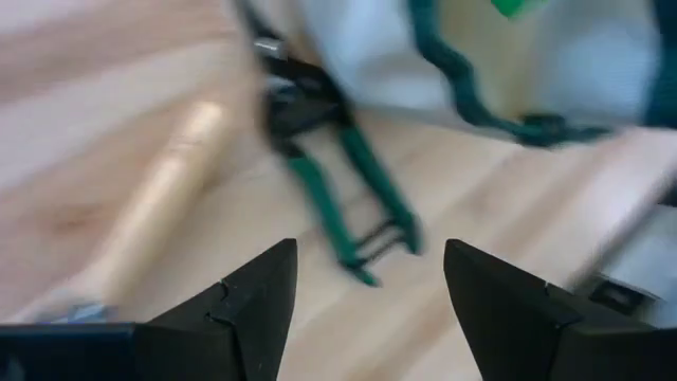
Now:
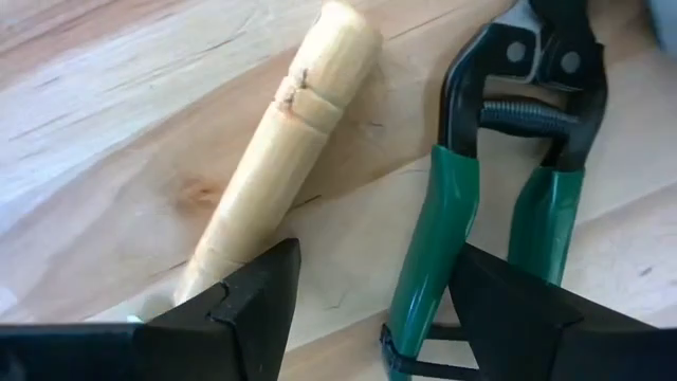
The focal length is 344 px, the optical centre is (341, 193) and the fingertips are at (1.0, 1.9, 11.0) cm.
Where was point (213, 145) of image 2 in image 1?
[89, 182]
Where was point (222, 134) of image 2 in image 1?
[97, 174]
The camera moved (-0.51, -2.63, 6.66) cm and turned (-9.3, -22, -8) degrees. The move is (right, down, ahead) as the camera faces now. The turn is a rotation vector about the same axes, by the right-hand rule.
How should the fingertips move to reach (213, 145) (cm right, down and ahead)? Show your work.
In image 1: (89, 182)
Lens distortion: small
Without the rotation = (89, 182) rotated by (9.3, 22, 8) degrees = (257, 110)
Disparity in x = 257 - 213 = 44 px
Pixels from centre = 257 - 341 = -84 px
Depth = (focal length * move right - pixels from centre * move ahead) / disparity = (344 * (-0.51) - (-84) * 6.66) / 44 = (-175.44 - (-559.44)) / 44 = 384 / 44 = 8.7 cm
Right of the camera = (x - centre x) * depth / focal length = (213 - 341) * 8.7 / 344 = -3.2 cm
Down from the camera = (y - centre y) * depth / focal length = (145 - 193) * 8.7 / 344 = -1.2 cm
From the fingertips = (right, down, depth) - fingertips = (-3.2, -1.2, 8.7) - (1.0, 1.9, 11.0) = (-4.2, -3.1, -2.3) cm
Between the fingers? no
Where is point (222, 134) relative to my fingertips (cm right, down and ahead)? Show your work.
In image 1: (97, 174)
Lens distortion: too large to triangulate
Depth by eye ≈ 9.3 cm
Right of the camera = (x - centre x) * depth / focal length = (222 - 341) * 9.3 / 344 = -3.2 cm
Down from the camera = (y - centre y) * depth / focal length = (134 - 193) * 9.3 / 344 = -1.6 cm
From the fingertips = (right, down, depth) - fingertips = (-3.2, -1.6, 9.3) - (1.0, 1.9, 11.0) = (-4.2, -3.5, -1.7) cm
Between the fingers? no
